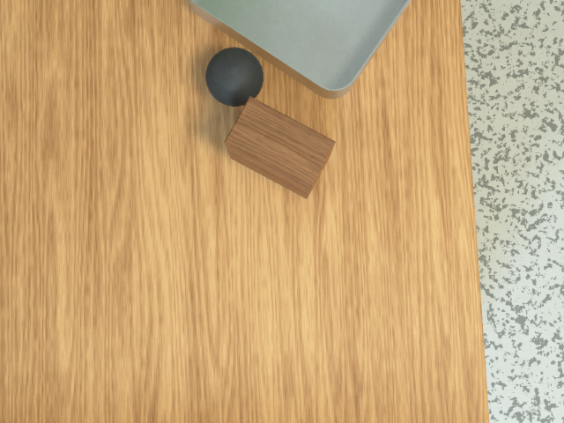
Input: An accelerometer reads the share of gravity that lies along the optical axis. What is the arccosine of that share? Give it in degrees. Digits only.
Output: 6
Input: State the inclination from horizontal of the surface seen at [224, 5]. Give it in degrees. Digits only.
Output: 0
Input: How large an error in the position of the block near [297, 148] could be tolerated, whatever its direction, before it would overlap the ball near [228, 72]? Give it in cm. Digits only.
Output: 1
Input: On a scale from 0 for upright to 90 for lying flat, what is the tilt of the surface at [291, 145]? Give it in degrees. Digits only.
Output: 90
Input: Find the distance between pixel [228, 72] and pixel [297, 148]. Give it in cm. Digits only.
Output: 10
